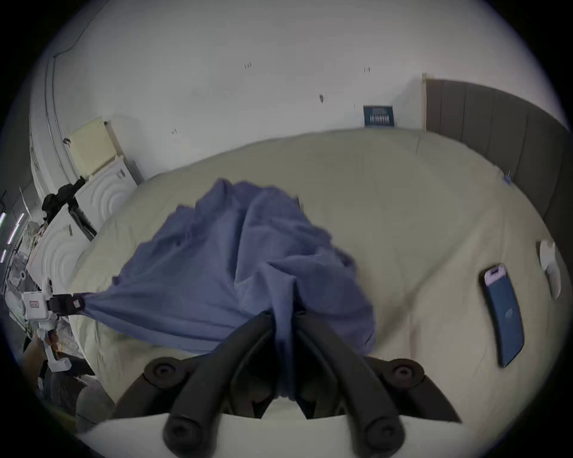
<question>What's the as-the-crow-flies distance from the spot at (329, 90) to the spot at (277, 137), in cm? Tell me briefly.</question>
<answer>About 40 centimetres.</answer>
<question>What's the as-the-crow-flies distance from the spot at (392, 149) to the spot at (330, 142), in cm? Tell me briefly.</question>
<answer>About 24 centimetres.</answer>
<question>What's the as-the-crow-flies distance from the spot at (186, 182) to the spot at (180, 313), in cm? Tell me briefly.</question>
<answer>About 63 centimetres.</answer>
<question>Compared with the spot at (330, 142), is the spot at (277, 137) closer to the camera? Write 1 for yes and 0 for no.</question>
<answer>0</answer>
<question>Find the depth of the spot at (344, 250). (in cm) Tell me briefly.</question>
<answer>Roughly 22 centimetres.</answer>
